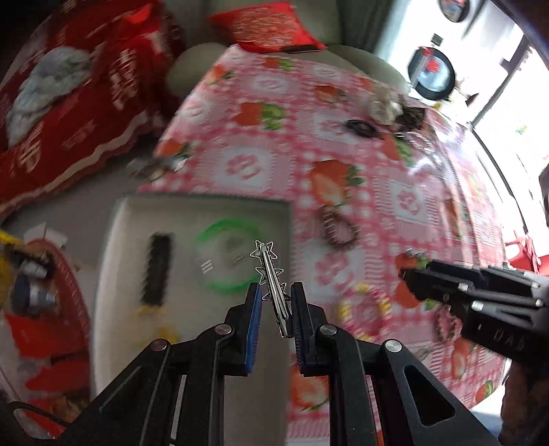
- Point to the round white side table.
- not visible
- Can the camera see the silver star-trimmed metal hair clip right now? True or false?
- true
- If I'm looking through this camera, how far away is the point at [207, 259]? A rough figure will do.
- approx. 0.22 metres
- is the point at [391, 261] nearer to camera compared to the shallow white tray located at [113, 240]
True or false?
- false
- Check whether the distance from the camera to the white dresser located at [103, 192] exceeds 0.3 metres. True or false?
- not found
